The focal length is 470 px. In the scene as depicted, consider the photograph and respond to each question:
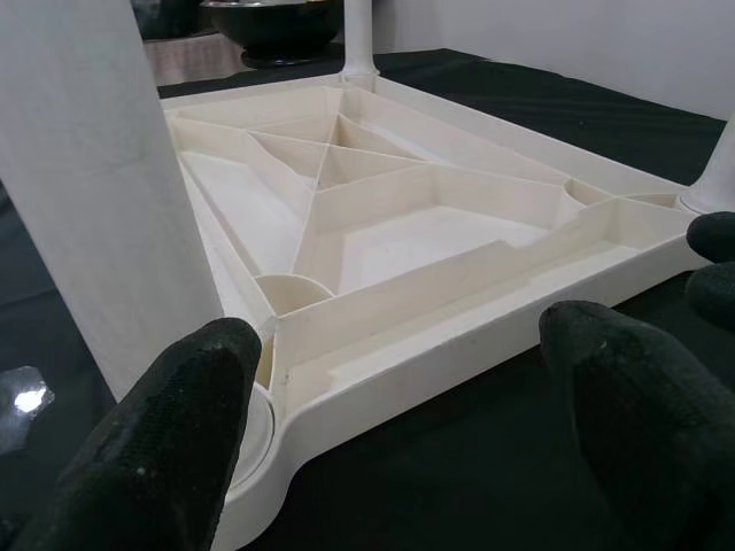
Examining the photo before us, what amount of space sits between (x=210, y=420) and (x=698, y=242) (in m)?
0.197

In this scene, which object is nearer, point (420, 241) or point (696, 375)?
point (696, 375)

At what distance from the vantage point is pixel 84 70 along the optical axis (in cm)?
9.6

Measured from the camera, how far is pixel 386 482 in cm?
19.2

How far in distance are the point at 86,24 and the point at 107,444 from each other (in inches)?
3.24

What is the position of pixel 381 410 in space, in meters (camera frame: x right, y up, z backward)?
(0.006, -0.057, -0.198)

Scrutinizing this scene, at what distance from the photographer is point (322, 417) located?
0.180 meters

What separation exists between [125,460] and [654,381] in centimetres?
7.3

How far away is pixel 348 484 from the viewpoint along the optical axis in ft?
0.622

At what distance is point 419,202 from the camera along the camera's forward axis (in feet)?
1.191

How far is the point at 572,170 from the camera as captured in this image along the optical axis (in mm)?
347

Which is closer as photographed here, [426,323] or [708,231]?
[708,231]

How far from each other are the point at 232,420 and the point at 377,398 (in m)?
0.117

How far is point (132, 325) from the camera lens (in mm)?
126

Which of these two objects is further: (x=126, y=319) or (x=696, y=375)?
(x=126, y=319)

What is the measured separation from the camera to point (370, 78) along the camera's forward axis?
0.622 meters

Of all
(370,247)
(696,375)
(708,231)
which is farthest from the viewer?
(370,247)

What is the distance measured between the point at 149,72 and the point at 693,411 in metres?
0.122

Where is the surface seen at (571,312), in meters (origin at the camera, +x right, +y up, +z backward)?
(0.040, -0.007, -0.093)

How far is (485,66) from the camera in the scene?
858 mm

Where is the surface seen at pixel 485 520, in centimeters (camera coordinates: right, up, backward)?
(4.4, -9.3, -17.5)

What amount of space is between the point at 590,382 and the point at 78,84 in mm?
114

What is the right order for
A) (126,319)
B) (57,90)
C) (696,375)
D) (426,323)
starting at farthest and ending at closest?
1. (426,323)
2. (126,319)
3. (57,90)
4. (696,375)
